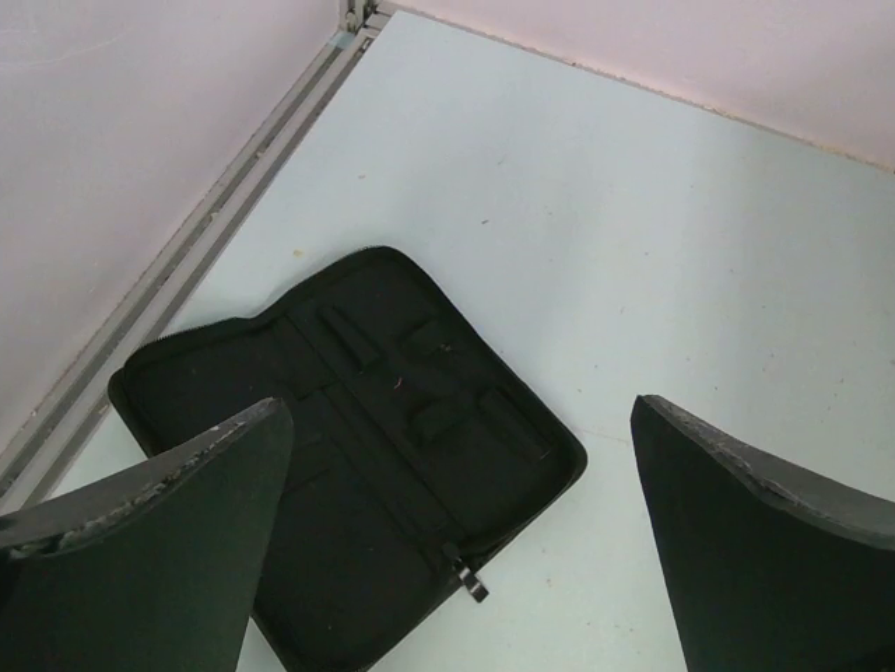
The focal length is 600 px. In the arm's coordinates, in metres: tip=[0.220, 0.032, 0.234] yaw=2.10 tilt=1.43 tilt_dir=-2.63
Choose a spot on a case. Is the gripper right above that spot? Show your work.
Case: at (438, 455)
Where the gripper would land: (412, 580)
Error right in the image ≈ 0.013 m
Error up in the image ≈ 0.074 m
Image right, in the arm's axes = (cos(yaw), sin(yaw)) = (cos(2.10), sin(2.10)) = (-0.505, 0.863)
Image up, in the arm's axes = (-sin(yaw), cos(yaw)) = (-0.863, -0.505)
Move = error right × image right + error up × image up = 0.013 × (-0.505, 0.863) + 0.074 × (-0.863, -0.505) = (-0.070, -0.026) m
Goal = tip + move = (0.220, 0.032) + (-0.070, -0.026) = (0.150, 0.006) m
Length of the move = √((-0.070)² + (-0.026)²) = 0.075 m
Lined up (within 0.02 m)? 0.075 ≥ 0.02, so no
